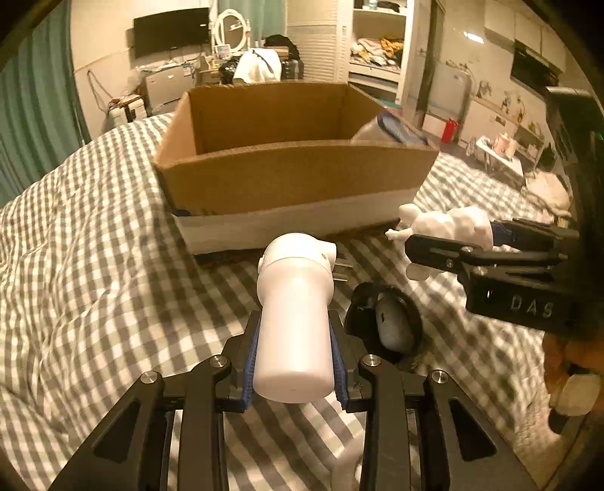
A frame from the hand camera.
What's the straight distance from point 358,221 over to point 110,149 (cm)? about 43.5 cm
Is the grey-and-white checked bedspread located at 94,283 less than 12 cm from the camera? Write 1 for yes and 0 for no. 0
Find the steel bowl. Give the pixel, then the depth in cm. I'd need a view that shows the steel bowl, and this one doesn't.
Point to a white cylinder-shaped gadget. 293,321
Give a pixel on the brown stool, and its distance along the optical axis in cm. I'd need a view that shows the brown stool, and this one doesn't.
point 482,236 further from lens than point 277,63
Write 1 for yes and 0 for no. 0
